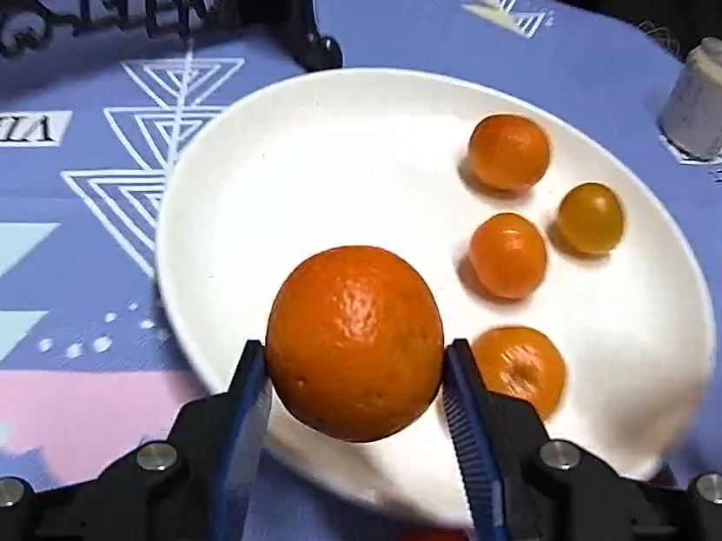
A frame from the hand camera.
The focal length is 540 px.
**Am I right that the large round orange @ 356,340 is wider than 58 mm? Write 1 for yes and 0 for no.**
0

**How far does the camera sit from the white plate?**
Approx. 287 mm

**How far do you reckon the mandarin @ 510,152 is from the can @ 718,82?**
Approx. 224 mm

